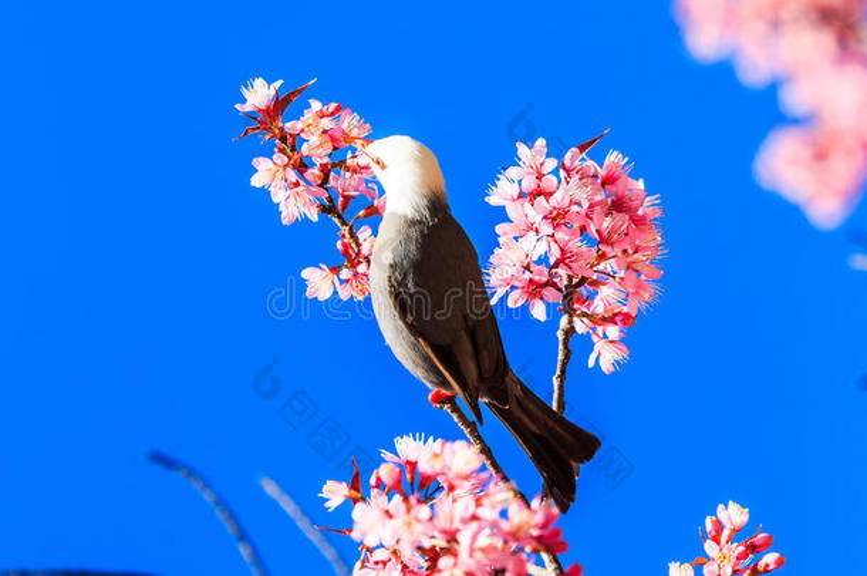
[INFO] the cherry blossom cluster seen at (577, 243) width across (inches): 3.9
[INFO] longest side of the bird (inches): 8.9
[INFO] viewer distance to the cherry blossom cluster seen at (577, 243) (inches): 25.1
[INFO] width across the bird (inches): 2.3
